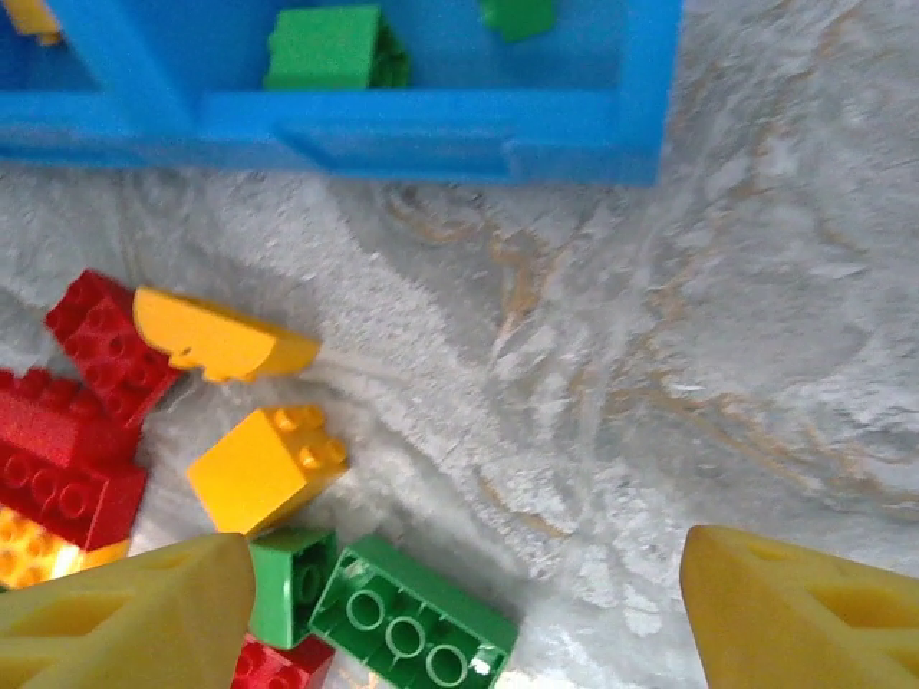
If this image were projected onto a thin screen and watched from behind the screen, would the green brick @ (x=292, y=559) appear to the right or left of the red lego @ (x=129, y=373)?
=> Left.
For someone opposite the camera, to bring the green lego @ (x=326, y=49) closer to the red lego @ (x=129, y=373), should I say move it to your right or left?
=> Right.
